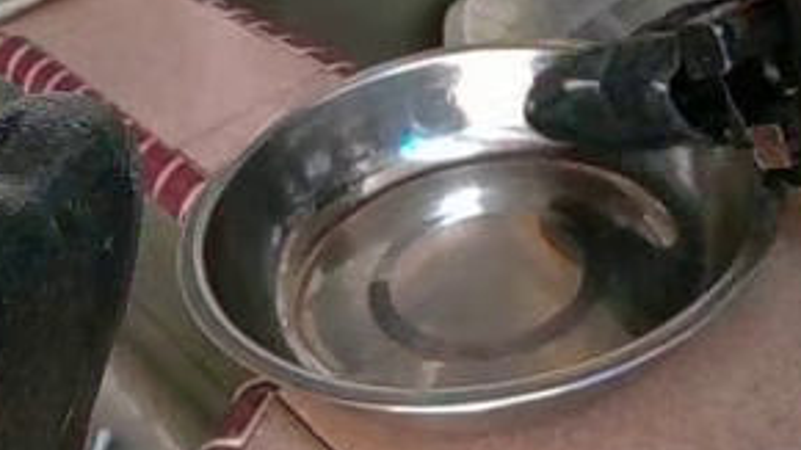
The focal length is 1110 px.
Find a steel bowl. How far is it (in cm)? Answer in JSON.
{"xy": [404, 255], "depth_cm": 31.3}
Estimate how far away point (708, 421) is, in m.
0.237
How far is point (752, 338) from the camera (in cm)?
25.5
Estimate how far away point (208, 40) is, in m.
0.448
